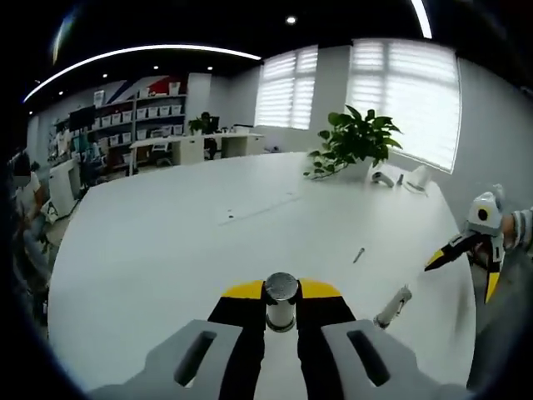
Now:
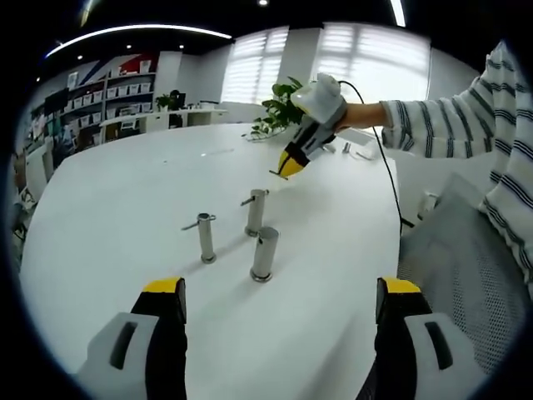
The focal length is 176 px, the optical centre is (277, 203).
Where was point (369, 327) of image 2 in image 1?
out of view
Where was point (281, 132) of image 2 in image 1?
[343, 168]
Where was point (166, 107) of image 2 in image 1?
[199, 130]
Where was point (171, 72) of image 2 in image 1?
[202, 94]
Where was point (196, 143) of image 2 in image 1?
[255, 184]
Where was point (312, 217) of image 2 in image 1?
[417, 290]
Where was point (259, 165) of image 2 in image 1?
[343, 220]
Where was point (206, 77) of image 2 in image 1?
[237, 99]
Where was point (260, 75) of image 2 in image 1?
[293, 97]
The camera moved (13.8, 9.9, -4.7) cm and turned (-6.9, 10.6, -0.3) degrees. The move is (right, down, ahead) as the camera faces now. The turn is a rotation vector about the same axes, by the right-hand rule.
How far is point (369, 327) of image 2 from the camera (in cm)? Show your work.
Match in image 1: out of view, so can't triangulate
Estimated depth ≈ 14.0 cm
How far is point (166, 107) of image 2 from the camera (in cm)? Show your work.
Match in image 1: (199, 130)
Lens distortion: too large to triangulate
Estimated depth ≈ 234.2 cm
